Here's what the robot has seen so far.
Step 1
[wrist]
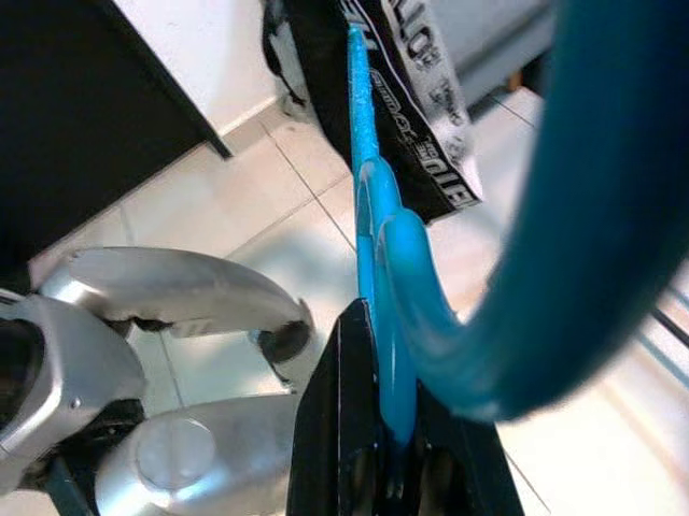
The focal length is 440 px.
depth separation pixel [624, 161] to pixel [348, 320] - 3.3 cm
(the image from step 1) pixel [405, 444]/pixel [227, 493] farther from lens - pixel [227, 493]
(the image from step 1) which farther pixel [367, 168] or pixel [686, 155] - pixel [367, 168]
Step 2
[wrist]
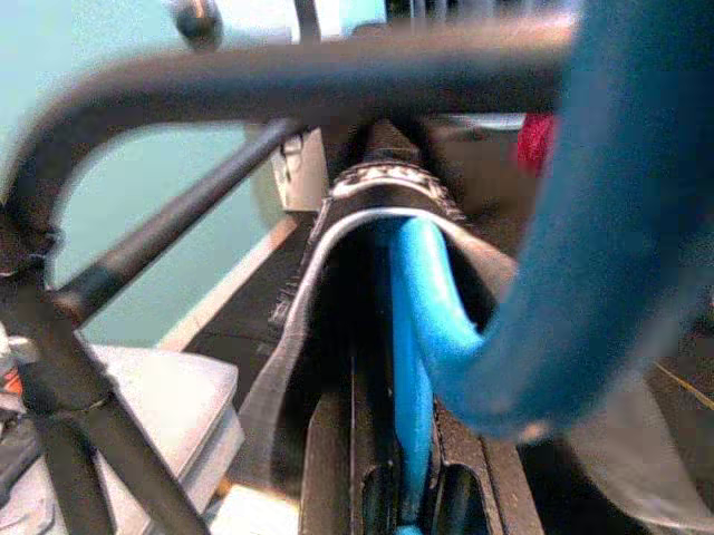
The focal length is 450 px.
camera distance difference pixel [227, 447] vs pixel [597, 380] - 80.5 cm
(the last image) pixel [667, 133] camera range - 4.7 cm
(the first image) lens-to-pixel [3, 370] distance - 28.7 cm
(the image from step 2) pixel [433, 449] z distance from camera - 6.6 cm
